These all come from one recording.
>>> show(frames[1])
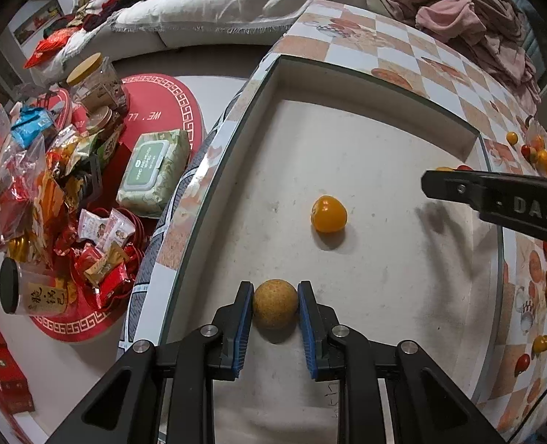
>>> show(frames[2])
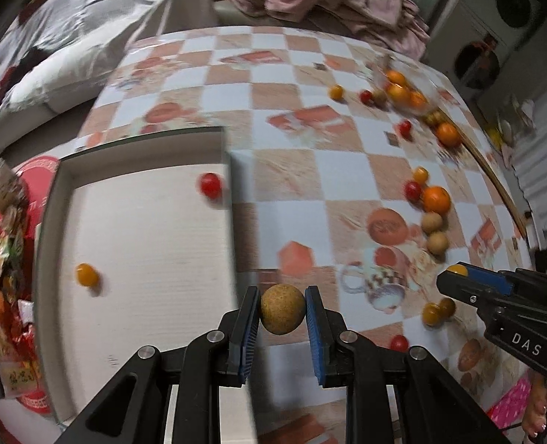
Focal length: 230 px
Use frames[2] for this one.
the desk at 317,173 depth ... 23.1 centimeters.
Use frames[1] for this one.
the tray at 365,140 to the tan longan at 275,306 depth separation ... 6.1 centimeters.
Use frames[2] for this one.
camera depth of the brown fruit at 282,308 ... 10.3 centimeters.
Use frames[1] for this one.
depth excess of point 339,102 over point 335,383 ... 7.2 centimeters.
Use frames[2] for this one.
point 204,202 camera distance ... 20.5 centimeters.
